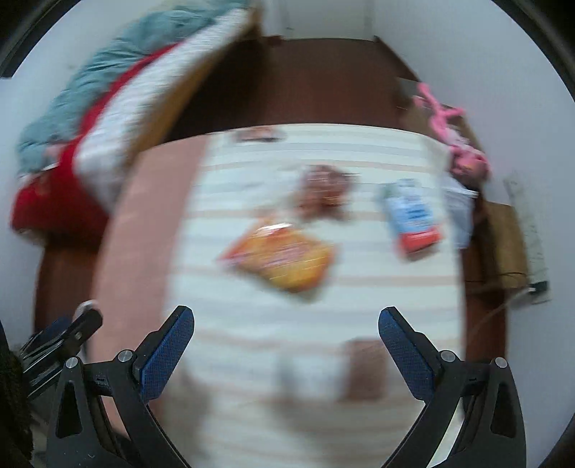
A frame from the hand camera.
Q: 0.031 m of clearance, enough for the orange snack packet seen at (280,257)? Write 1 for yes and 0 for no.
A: 0
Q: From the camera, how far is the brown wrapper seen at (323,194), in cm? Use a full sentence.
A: Relative to the camera, the brown wrapper seen at (323,194) sits at a depth of 25.0 cm.
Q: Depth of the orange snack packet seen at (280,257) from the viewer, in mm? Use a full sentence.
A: From where the picture was taken, the orange snack packet seen at (280,257) is about 232 mm away.
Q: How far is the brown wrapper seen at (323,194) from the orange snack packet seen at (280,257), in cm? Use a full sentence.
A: The straight-line distance between the brown wrapper seen at (323,194) and the orange snack packet seen at (280,257) is 8.8 cm.
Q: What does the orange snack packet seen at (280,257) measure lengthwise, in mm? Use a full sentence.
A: Judging from the image, the orange snack packet seen at (280,257) is about 108 mm long.
